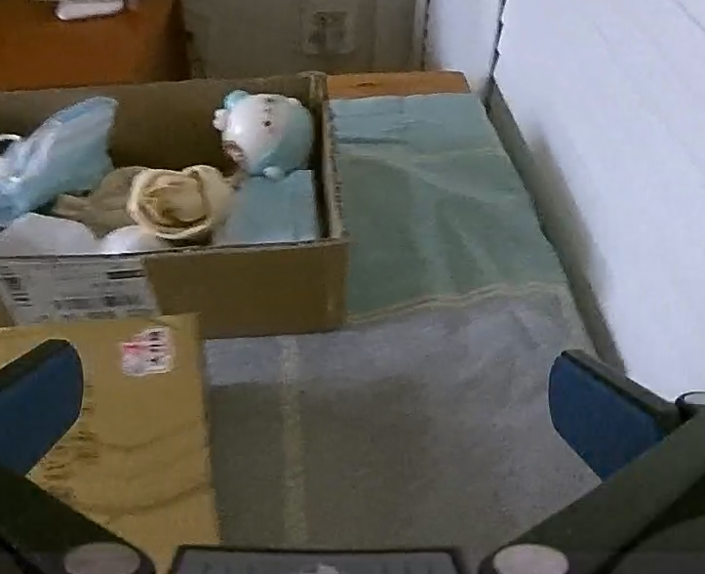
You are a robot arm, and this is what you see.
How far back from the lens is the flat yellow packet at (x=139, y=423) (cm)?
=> approx. 25.7 centimeters
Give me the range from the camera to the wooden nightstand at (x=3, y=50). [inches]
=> approx. 26.3 inches
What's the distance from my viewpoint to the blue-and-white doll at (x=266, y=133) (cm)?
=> approx. 37.3 centimeters
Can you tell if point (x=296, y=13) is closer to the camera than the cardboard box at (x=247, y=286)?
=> no
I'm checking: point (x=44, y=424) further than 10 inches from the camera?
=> no
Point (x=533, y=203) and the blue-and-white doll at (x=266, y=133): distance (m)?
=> approx. 0.202 meters
